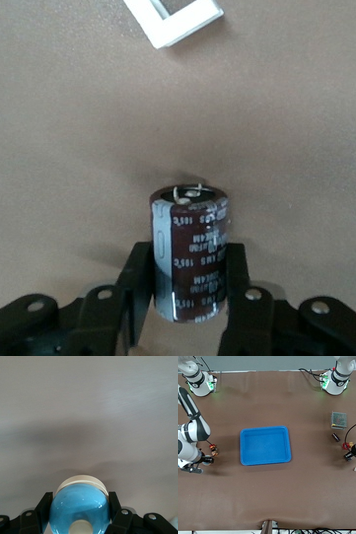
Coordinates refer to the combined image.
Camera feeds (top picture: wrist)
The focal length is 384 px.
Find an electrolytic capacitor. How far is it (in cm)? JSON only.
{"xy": [190, 238], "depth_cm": 13.7}
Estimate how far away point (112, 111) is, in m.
0.159
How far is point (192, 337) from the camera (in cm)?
17.6
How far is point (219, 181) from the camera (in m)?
0.165
